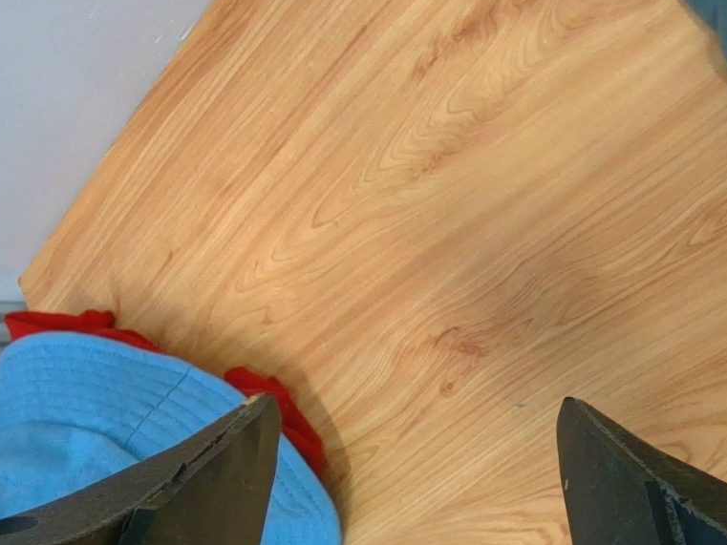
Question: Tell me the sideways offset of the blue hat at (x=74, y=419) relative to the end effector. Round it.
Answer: Left by 17 centimetres.

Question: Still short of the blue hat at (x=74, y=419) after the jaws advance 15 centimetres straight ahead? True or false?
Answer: False.

